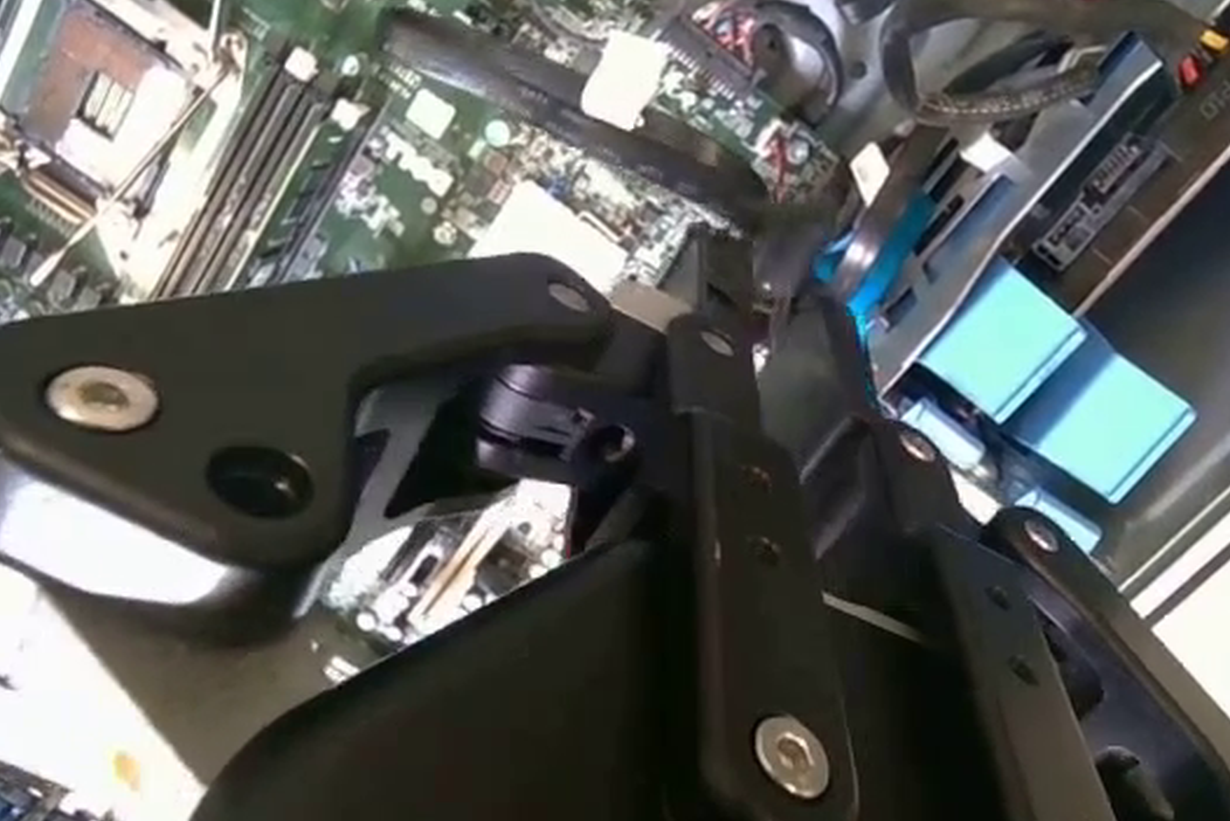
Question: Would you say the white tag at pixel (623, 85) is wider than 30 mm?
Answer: no

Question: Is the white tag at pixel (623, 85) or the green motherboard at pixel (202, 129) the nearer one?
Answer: the white tag

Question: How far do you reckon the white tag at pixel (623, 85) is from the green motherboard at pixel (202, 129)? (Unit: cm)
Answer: approx. 20.8 cm

